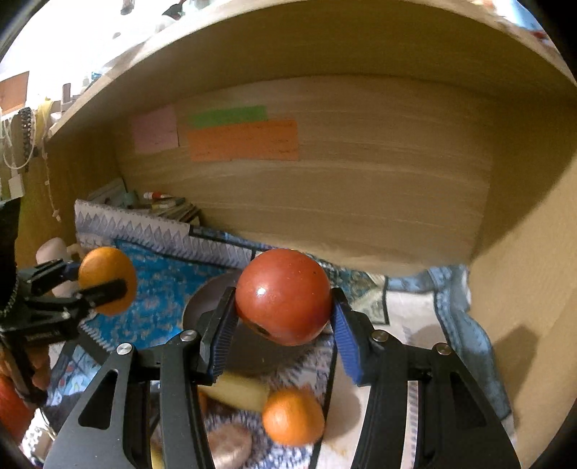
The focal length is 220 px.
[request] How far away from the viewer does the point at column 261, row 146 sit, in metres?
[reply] 0.329 m
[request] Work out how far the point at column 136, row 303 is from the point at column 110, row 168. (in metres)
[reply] 0.354 m
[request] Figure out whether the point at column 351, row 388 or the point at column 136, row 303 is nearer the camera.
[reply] the point at column 351, row 388
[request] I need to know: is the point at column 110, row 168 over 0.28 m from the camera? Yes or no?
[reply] yes
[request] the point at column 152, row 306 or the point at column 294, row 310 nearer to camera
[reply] the point at column 294, row 310
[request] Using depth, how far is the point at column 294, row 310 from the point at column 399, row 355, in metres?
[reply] 0.047 m
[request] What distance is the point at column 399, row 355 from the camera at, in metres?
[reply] 0.062 m
